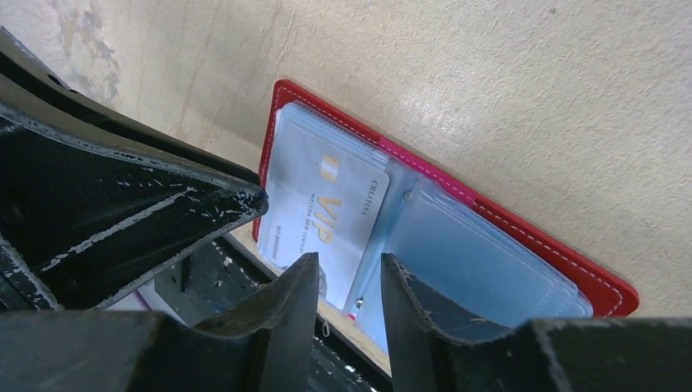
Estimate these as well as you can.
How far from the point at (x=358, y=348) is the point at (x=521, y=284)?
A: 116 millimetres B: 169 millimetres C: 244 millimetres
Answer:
A
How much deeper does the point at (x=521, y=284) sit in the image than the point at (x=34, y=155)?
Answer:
21 millimetres
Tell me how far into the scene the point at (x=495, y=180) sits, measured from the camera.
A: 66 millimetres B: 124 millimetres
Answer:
B
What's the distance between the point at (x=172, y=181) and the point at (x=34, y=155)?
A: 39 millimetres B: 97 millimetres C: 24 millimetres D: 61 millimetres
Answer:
A
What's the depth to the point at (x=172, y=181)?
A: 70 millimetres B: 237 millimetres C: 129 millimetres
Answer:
C
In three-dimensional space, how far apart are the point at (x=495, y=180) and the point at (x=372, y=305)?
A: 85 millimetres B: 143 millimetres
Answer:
A
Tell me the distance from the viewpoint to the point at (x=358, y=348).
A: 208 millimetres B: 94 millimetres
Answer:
A
